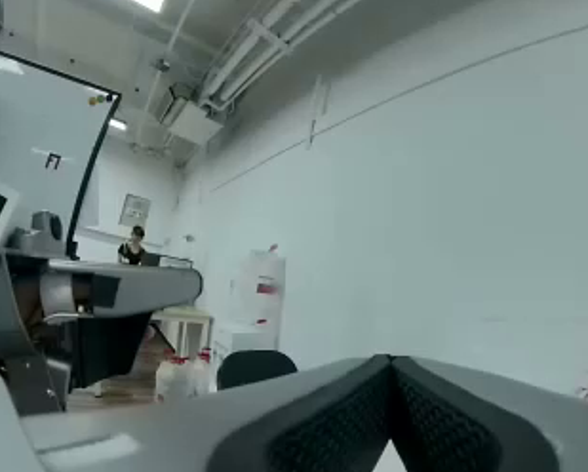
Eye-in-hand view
Q: Are the camera and the spot at x=158, y=40 separated by more than 220 inches?
A: no
Q: Determine whether the spot at x=543, y=313 is positioned farther from the camera than the spot at x=503, y=191.
A: no
Q: Tell me the distance from the camera to the spot at x=147, y=295.
A: 7.2 inches
Q: camera to the spot at x=552, y=362 distance pls
A: 21.2 inches
Q: Camera-wise, the spot at x=529, y=290 or the spot at x=227, y=328, which is closer?
A: the spot at x=529, y=290
Q: Any idea how far the spot at x=147, y=295 is from the spot at x=543, y=313?
A: 35.0 inches
